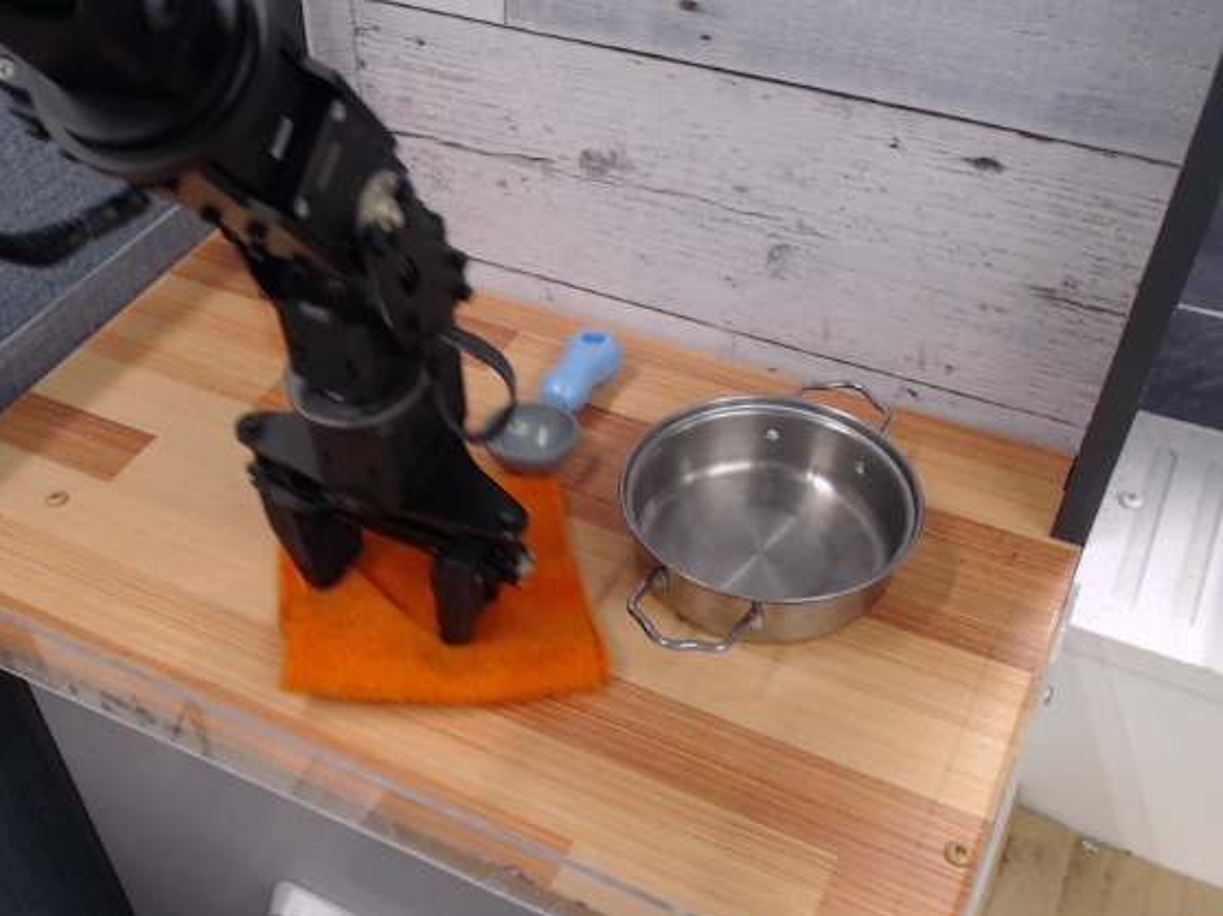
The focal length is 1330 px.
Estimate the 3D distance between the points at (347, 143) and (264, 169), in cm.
2.2
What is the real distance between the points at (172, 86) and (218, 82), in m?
0.009
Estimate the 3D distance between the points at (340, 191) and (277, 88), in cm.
3.0
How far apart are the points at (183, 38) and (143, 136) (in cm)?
1.9
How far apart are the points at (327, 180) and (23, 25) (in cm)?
8.1
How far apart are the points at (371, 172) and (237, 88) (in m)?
0.068
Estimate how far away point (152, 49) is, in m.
0.223
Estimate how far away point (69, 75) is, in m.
0.234
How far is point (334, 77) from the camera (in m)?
0.276
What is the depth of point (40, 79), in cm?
23.8
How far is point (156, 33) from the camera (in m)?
0.224
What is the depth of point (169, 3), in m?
0.226
